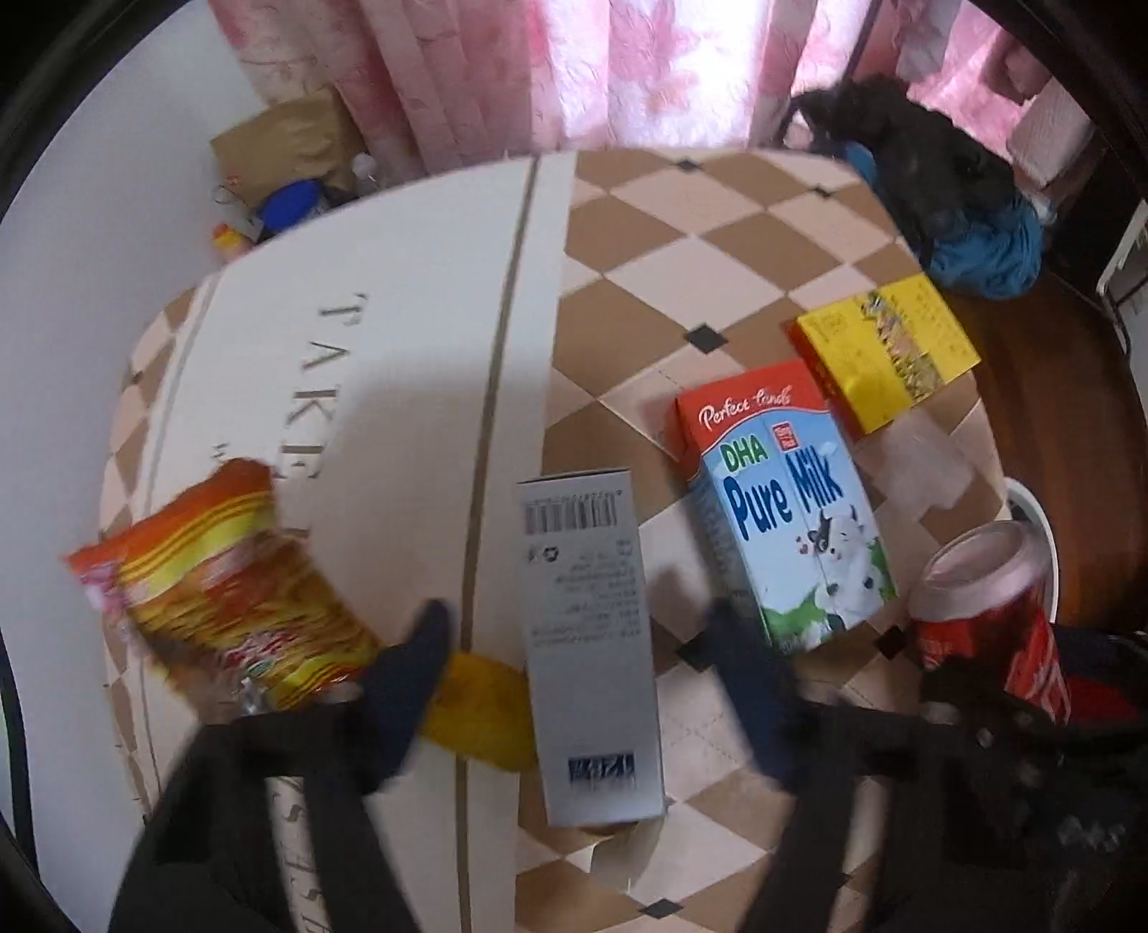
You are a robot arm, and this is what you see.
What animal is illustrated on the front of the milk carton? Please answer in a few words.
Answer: A cartoon cow.
What's the grey barcode box at (x=589, y=646)'s width?
Answer: 0.030 m
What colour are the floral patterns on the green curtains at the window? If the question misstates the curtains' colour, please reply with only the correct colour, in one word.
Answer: Pink
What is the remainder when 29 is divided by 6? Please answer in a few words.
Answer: The remainder is five.
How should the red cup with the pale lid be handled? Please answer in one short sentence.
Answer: Grip it gently around its sides and keep it upright, in case it contains liquid.
farther from camera: the checkered tablecloth at (x=646, y=251) or the orange snack packet at (x=214, y=588)?
Answer: the checkered tablecloth
